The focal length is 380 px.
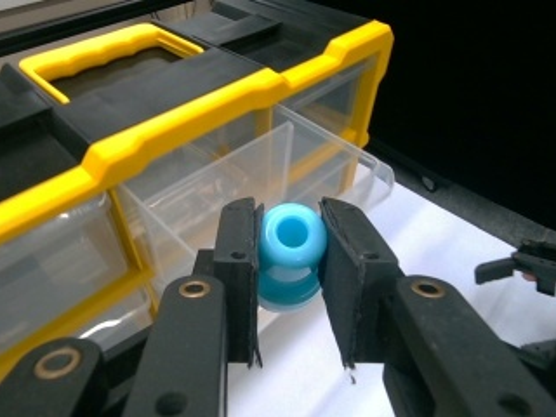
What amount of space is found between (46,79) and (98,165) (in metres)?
0.125

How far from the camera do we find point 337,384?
0.415m

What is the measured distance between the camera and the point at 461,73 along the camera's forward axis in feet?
4.121

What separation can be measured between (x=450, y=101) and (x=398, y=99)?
19.8 cm

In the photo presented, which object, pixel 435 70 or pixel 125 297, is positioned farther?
pixel 435 70

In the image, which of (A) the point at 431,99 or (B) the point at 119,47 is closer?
(B) the point at 119,47

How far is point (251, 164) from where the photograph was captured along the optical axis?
238mm

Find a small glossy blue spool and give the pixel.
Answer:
(291, 254)

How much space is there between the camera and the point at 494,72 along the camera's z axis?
1.176 meters

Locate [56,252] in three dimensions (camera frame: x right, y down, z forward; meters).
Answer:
(-0.120, 0.024, 0.194)

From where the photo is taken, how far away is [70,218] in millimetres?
180

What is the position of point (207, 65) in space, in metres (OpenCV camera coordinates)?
(-0.047, -0.095, 0.246)

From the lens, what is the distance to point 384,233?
0.572m

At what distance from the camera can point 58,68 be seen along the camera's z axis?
0.252 meters

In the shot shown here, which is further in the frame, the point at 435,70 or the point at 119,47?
the point at 435,70

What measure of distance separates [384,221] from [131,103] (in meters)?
0.457

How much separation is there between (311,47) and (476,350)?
274mm

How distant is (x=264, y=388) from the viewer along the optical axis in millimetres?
405
